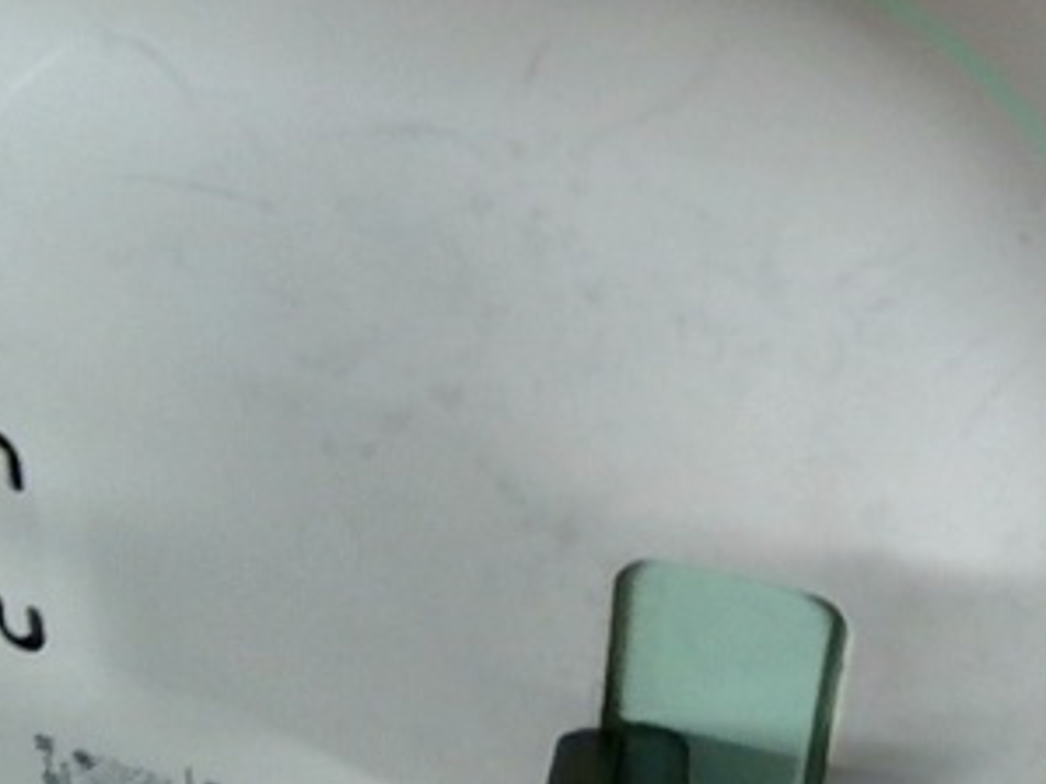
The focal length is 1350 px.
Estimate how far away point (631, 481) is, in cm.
14.3
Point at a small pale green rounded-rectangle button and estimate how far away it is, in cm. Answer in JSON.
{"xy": [739, 673], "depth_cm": 14.8}
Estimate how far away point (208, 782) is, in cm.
18.0
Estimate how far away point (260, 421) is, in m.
0.152
